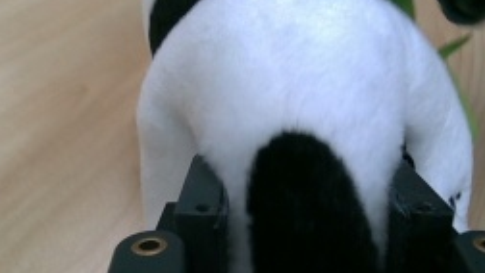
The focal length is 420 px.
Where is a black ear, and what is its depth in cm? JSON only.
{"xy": [316, 258], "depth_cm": 8.3}
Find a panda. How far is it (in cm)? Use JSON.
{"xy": [299, 89], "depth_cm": 9.0}
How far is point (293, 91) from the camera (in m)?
0.090
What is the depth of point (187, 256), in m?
0.075
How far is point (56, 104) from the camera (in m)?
0.240
